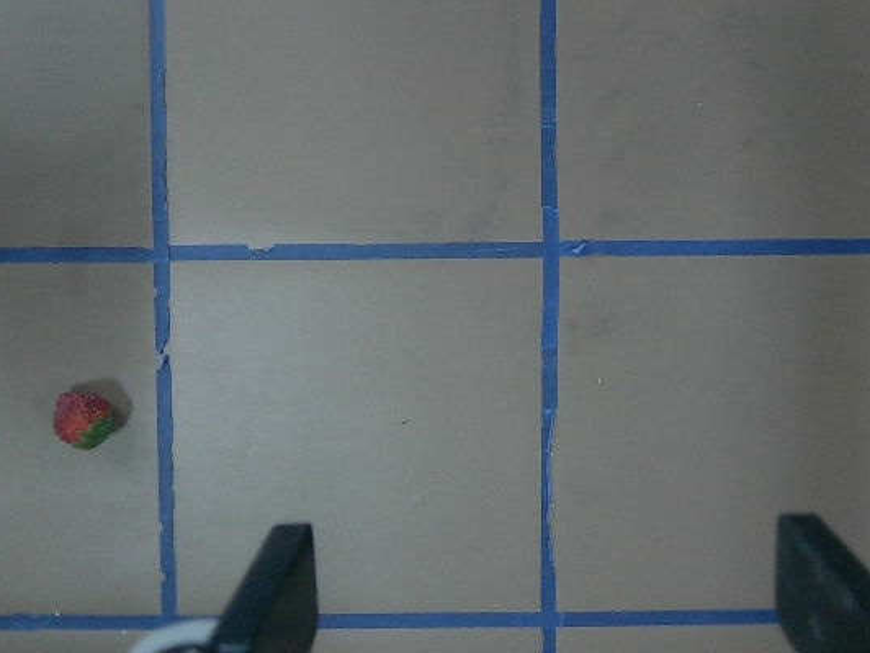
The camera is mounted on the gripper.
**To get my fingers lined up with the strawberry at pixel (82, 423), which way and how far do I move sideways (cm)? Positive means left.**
+25.3

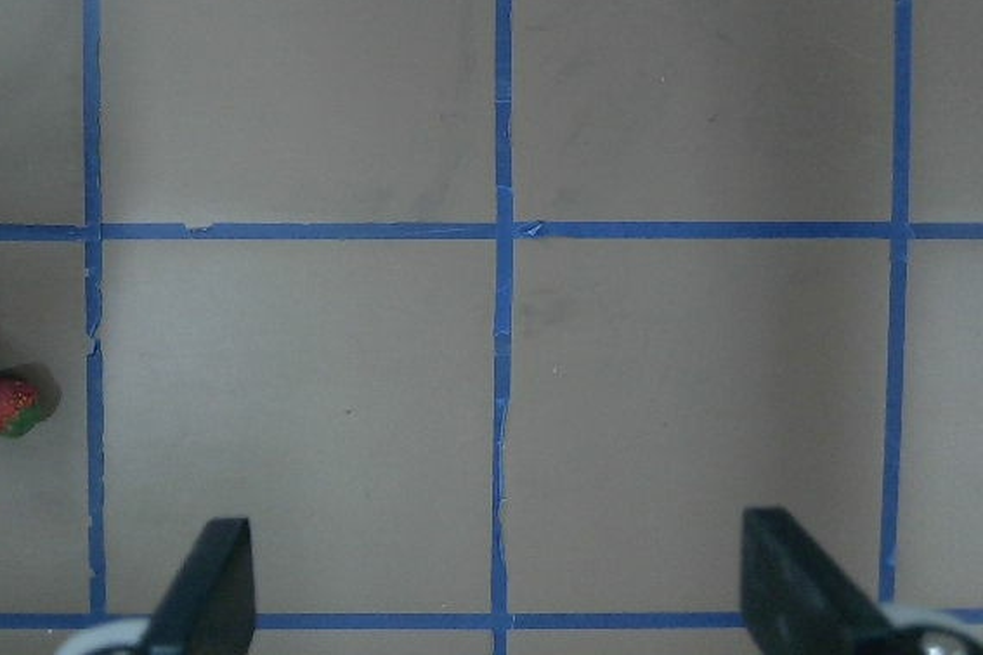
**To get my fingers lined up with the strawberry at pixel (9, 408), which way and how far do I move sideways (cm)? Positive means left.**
+25.2

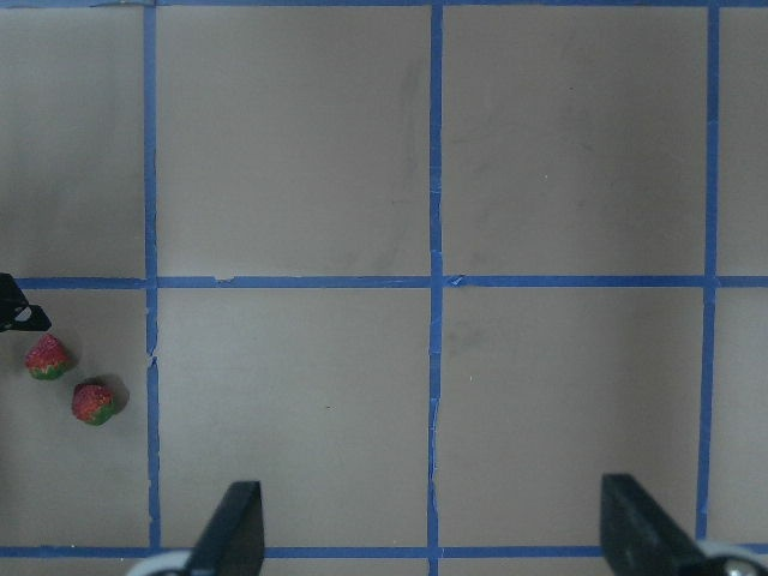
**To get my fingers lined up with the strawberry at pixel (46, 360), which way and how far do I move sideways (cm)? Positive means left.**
+29.0

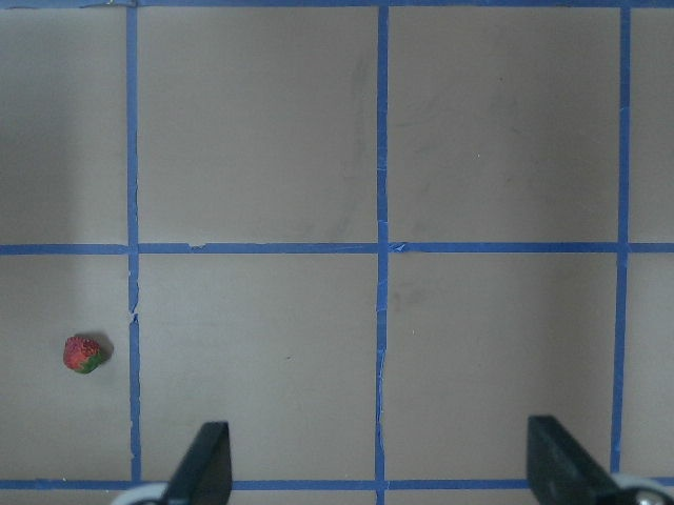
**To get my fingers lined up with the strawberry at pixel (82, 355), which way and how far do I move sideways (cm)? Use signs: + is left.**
+25.2

